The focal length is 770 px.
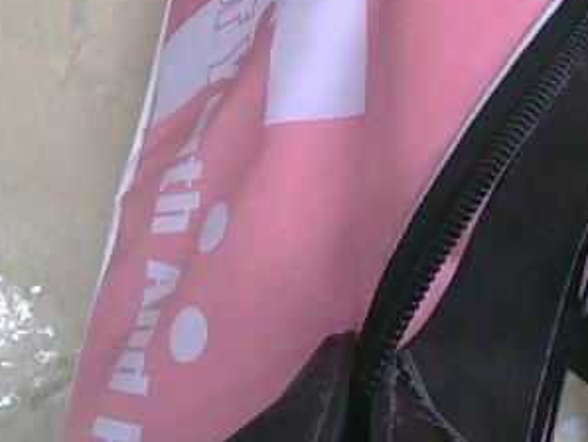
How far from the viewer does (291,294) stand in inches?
5.83

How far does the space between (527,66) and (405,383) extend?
0.055 meters

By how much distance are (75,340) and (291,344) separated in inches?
6.69

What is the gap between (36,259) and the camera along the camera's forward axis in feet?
0.974

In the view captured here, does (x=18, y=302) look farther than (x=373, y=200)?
Yes

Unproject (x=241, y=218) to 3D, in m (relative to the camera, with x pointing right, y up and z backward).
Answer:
(-0.010, 0.001, -0.160)

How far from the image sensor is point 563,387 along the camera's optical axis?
1.064ft

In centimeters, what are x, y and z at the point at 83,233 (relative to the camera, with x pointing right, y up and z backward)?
(-7.7, -0.5, -30.0)

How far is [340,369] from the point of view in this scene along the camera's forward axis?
0.122m

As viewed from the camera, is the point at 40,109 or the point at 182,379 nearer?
the point at 182,379

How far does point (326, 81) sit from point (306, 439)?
3.16 inches

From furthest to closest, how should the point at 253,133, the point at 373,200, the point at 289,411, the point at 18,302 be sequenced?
the point at 18,302
the point at 253,133
the point at 373,200
the point at 289,411

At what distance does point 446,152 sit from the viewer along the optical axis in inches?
4.97

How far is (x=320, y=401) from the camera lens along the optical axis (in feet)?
0.359

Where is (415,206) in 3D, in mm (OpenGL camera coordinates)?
(20, 2, -127)

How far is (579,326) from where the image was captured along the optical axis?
0.944ft

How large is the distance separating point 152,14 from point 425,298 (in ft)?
0.737

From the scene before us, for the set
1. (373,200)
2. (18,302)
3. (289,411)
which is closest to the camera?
(289,411)

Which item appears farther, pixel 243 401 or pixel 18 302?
pixel 18 302

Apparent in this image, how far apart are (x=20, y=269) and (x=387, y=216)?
0.653 feet

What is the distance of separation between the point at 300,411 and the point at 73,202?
215 mm

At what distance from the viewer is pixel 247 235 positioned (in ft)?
0.518

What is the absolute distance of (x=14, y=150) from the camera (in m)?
0.300
